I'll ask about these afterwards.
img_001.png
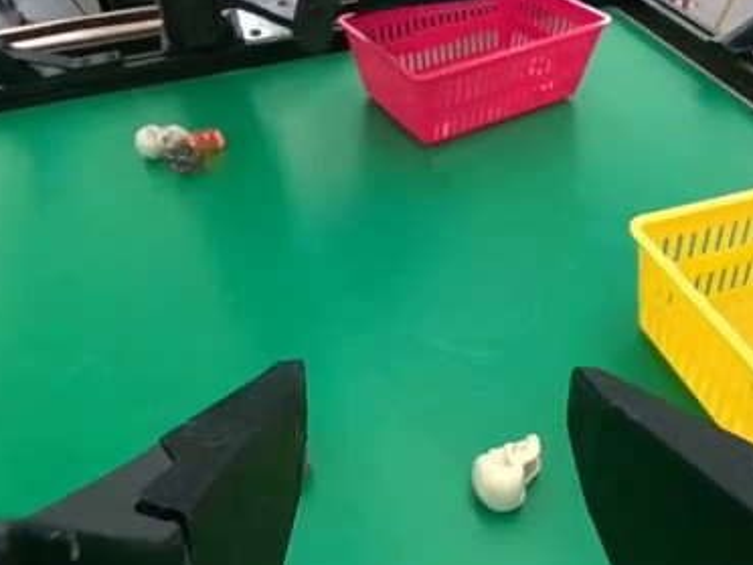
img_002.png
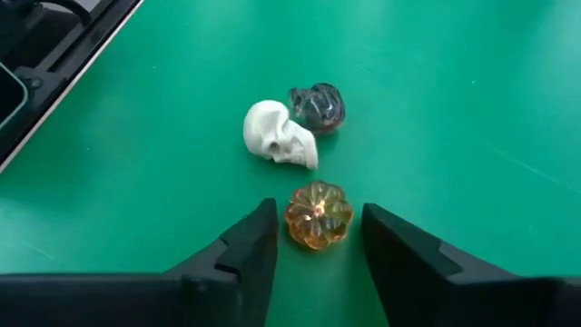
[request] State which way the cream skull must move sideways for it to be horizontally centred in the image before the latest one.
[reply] Left
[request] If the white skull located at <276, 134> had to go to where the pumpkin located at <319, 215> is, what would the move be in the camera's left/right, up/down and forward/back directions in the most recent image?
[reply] Right by 1.5 centimetres, down by 2.9 centimetres and back by 0.8 centimetres
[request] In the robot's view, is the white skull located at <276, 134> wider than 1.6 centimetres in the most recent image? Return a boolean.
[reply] True
